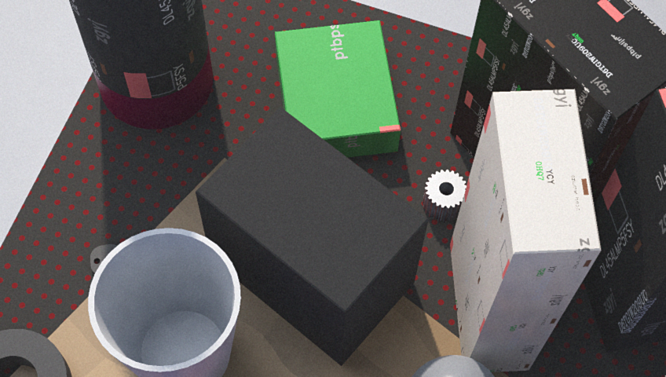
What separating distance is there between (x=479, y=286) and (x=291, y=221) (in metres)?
0.11

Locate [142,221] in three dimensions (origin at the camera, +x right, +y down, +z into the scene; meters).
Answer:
(-0.120, 0.021, 0.718)

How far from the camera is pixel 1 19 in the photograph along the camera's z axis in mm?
1658

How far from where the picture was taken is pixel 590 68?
0.58 meters

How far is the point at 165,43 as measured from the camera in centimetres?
66.3

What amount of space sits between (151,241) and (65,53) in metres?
1.08

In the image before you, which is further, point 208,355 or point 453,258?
point 453,258

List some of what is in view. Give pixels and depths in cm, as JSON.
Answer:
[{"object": "box", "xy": [340, 86], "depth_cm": 72.7}]

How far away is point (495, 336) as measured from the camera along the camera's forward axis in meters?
0.62

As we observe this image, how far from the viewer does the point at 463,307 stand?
665 mm

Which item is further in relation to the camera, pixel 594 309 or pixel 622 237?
pixel 594 309

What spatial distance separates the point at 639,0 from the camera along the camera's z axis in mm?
1689

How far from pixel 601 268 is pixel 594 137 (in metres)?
0.10

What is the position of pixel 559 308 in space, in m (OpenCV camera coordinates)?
(0.115, 0.061, 0.578)

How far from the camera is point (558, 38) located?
589 mm

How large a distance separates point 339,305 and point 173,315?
0.14 meters

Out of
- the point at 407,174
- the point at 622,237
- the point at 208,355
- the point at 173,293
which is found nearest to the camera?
the point at 208,355

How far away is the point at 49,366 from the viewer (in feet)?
2.16
